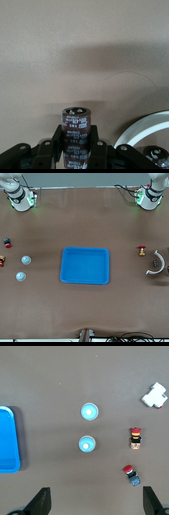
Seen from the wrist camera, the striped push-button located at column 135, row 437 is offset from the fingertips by 0.121 m to the right.
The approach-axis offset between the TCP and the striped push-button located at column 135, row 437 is 0.417 m.
